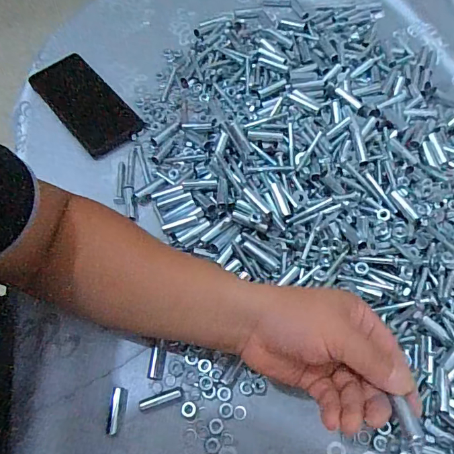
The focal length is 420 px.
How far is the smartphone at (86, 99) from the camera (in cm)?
53.0
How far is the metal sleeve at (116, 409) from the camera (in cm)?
37.8
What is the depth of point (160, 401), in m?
0.38
